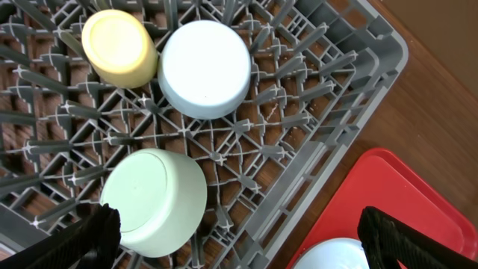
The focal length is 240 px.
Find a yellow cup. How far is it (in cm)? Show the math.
Location: (118, 45)
Edges: (90, 63), (148, 34)
Apparent size = sqrt((148 - 90)**2 + (63 - 34)**2) = 65 px
Physical size ~ 5.8 cm
Depth = focal length * physical size / apparent size = 240 * 5.8 / 65 = 21.4 cm
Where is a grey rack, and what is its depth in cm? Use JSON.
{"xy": [329, 52], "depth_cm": 38.9}
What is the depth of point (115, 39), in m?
0.219
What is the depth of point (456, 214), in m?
0.430
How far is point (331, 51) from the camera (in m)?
0.389
